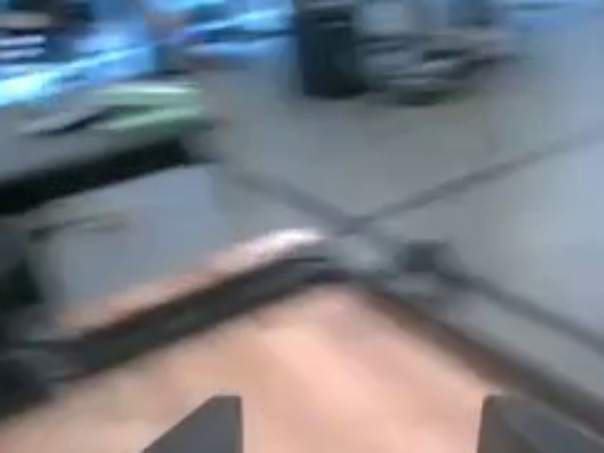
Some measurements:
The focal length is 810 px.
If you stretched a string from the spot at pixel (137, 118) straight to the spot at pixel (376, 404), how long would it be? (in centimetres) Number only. 69
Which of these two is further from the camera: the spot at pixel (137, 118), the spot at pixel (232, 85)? spot at pixel (232, 85)
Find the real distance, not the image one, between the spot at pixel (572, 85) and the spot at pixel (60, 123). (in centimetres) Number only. 363
